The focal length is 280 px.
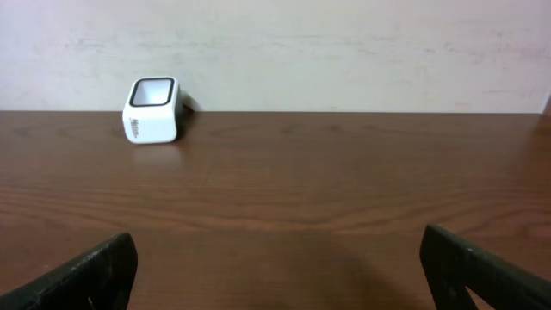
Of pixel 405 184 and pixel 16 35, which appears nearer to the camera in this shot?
pixel 405 184

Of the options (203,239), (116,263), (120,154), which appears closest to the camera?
(116,263)

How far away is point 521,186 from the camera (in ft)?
1.26

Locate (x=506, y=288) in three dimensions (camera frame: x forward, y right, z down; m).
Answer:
(0.062, 0.052, 0.030)

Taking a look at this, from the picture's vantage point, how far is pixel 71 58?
1.852ft

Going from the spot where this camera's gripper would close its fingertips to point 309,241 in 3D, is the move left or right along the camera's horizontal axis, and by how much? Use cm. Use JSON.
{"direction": "right", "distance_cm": 4.0}

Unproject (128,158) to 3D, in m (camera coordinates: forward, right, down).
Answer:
(0.452, -0.234, 0.008)

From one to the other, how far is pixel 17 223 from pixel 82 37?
1.254ft

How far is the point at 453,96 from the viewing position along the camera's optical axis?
574 mm

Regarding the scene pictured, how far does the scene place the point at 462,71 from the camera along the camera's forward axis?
547 mm

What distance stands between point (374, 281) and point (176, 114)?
0.40 meters

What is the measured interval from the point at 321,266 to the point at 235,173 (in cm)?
19.2

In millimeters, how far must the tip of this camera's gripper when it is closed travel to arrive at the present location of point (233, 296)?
187

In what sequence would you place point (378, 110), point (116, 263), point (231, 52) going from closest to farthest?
1. point (116, 263)
2. point (231, 52)
3. point (378, 110)

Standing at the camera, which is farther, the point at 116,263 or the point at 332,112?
the point at 332,112

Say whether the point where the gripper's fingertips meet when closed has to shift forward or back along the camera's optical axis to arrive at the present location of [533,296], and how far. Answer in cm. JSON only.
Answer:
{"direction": "back", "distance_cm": 3.9}

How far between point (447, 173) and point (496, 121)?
0.26 m

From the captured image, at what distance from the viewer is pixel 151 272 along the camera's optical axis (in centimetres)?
27.4

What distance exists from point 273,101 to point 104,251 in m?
0.54

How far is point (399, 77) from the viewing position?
0.56 m

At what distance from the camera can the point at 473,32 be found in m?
0.51

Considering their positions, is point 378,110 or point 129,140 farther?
point 378,110

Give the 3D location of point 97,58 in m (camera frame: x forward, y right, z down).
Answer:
(0.563, -0.357, -0.193)

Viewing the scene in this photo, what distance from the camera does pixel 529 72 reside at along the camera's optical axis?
1.785 ft

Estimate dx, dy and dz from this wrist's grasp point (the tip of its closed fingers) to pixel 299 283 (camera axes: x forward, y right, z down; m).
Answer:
(0.167, 0.025, 0.087)

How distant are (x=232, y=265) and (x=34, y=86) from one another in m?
0.63

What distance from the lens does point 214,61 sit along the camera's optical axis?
55.7 centimetres
